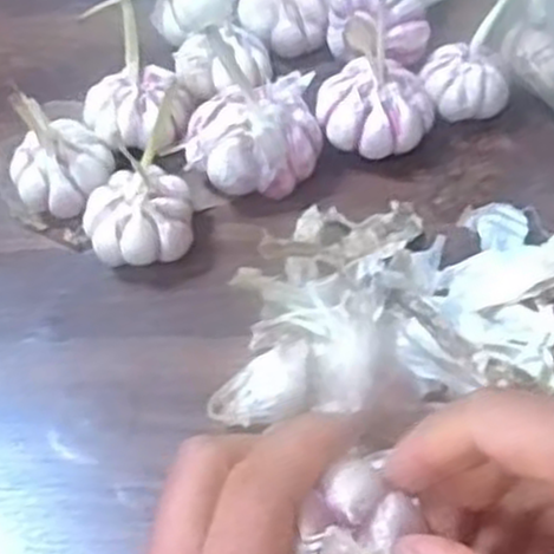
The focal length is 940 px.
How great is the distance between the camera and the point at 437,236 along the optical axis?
439 millimetres

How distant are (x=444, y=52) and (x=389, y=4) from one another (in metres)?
0.04

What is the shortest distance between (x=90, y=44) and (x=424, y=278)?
0.826ft

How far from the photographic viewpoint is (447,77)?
475 mm

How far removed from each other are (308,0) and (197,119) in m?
0.10

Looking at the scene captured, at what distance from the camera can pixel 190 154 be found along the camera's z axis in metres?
0.46

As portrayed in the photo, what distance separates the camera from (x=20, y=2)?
0.58 metres

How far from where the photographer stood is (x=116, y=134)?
47.1 cm

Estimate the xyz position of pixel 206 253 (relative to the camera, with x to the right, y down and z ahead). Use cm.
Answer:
(-3.5, -1.2, 45.7)

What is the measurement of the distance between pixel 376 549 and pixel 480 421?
0.150 ft

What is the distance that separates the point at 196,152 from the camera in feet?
1.51

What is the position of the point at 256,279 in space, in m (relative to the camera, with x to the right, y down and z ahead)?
(-0.009, 0.001, 0.406)

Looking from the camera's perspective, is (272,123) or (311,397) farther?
(272,123)

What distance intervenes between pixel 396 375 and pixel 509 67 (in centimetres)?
20.0

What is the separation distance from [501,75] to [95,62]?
0.744 ft

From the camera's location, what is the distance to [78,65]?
1.754 ft

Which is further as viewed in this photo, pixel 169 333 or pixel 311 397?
pixel 169 333

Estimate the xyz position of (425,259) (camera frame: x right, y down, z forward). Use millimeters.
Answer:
(69, -8, 436)

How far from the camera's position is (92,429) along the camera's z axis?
40.4 centimetres

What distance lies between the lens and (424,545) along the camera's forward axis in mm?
244
